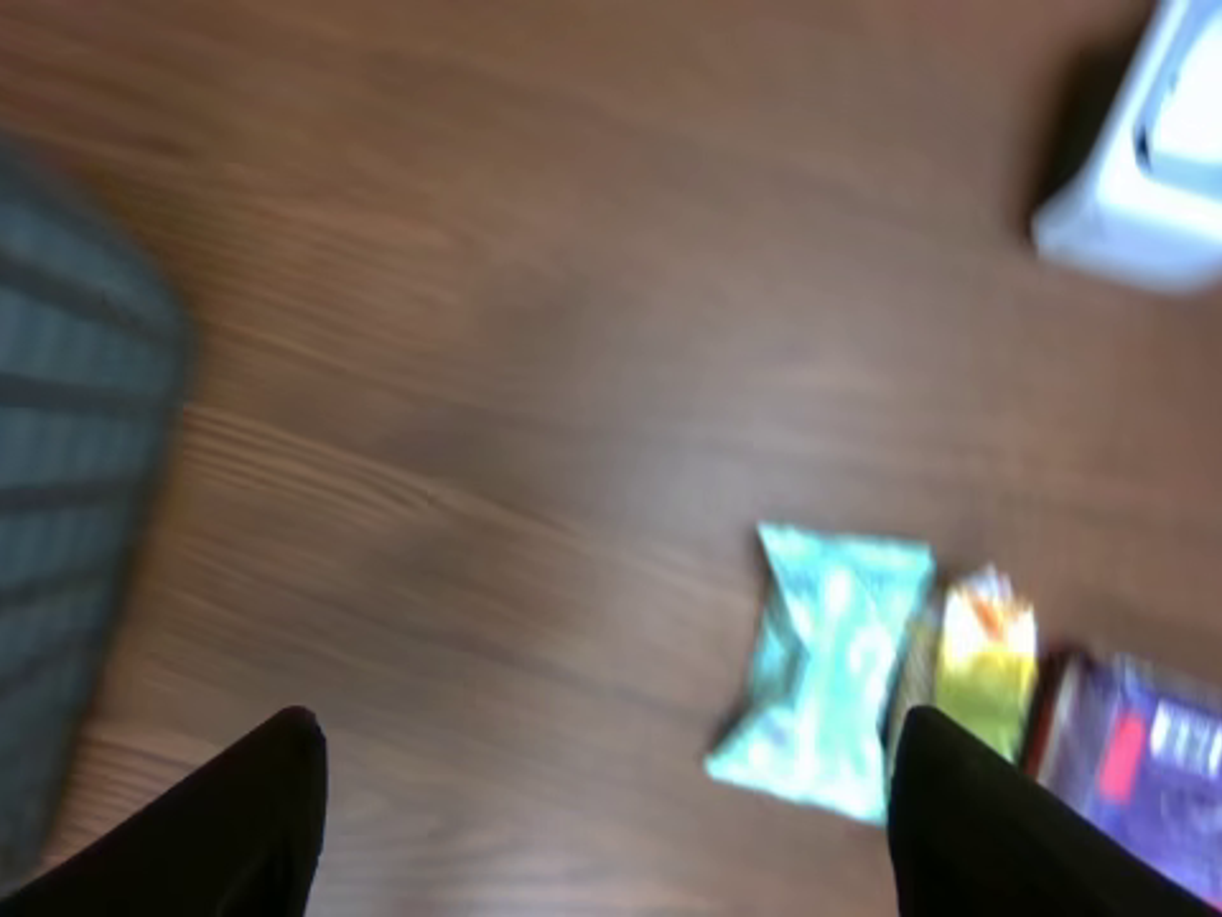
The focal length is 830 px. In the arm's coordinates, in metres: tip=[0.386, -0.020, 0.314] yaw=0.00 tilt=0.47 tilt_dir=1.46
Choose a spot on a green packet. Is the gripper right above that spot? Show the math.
Green packet: at (798, 752)
Spot straight below the gripper: (555, 534)
Offset right in the image ≈ 0.119 m
Offset up in the image ≈ -0.105 m
Image right, in the arm's axes = (cos(yaw), sin(yaw)) = (cos(0.00), sin(0.00)) = (1.000, 0.000)
Image up, in the arm's axes = (-sin(yaw), cos(yaw)) = (0.000, 1.000)
Move = offset right × image right + offset up × image up = 0.119 × (1.000, 0.000) + (-0.105) × (0.000, 1.000) = (0.119, -0.105) m
Goal = tip + move = (0.386, -0.020) + (0.119, -0.105) = (0.505, -0.125) m
Distance to move = √(0.119² + (-0.105)²) = 0.159 m
Lined up (within 0.02 m)? 0.159 ≥ 0.02, so no
